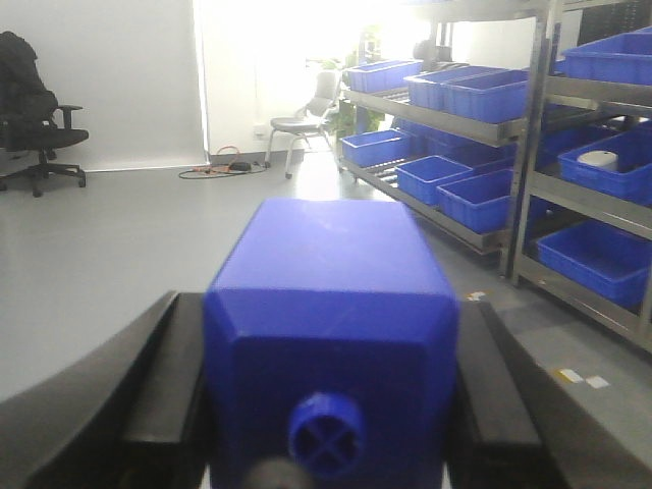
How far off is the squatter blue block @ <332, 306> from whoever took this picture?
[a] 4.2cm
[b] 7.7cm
b

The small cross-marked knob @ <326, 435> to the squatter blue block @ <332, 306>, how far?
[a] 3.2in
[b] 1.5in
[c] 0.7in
c

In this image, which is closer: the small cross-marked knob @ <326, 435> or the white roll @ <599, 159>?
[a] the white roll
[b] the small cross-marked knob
b

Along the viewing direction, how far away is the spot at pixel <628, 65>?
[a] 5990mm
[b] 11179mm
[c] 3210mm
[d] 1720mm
d

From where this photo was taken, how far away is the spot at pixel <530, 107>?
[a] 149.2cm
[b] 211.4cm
b

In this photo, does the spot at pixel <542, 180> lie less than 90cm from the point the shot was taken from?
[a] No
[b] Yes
a

